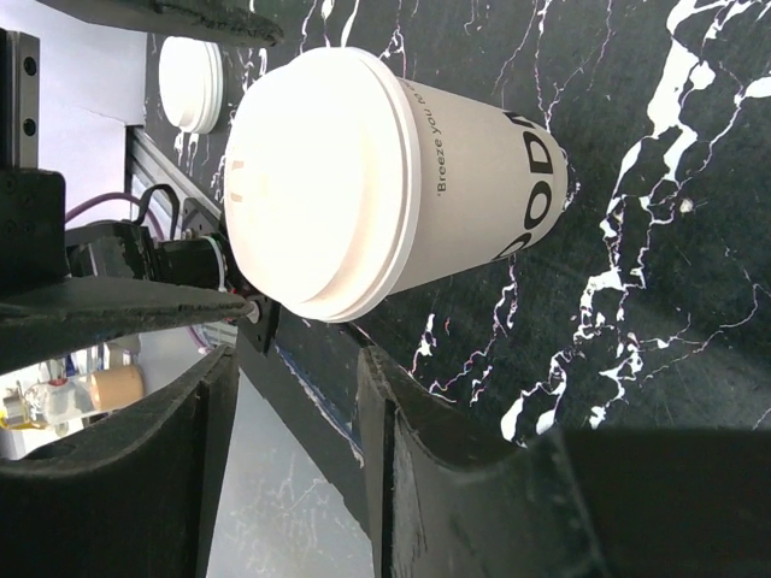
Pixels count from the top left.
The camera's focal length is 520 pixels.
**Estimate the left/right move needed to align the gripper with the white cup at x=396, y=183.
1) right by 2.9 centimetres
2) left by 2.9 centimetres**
1)

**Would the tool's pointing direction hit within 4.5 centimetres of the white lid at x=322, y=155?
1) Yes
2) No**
1)

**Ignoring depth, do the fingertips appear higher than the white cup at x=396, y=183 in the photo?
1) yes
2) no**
2)

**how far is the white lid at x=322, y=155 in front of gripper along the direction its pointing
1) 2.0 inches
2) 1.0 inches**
1)

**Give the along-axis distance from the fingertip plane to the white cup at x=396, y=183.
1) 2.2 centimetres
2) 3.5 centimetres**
2)

